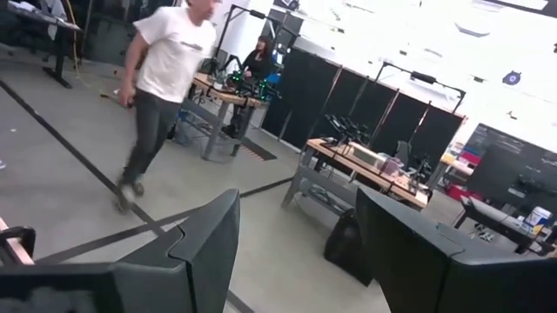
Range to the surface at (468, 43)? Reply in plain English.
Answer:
The distance from the camera to the surface at (468, 43) is 4.31 metres.
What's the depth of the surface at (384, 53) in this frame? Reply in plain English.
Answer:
The camera sees the surface at (384, 53) at a depth of 4.74 metres.
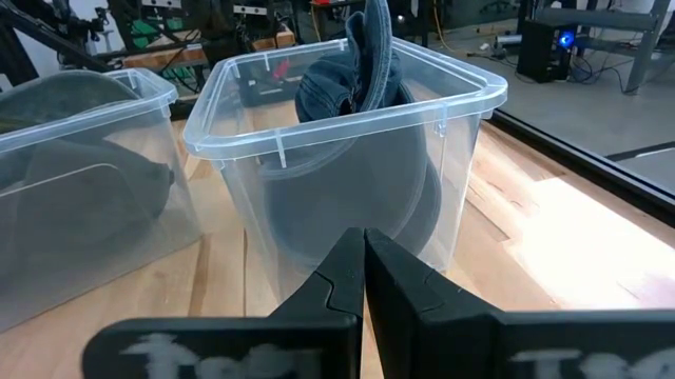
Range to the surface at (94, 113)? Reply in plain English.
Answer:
The distance from the camera to the surface at (94, 113) is 0.25 metres.
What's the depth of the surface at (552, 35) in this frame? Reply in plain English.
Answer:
The camera sees the surface at (552, 35) at a depth of 3.07 metres.
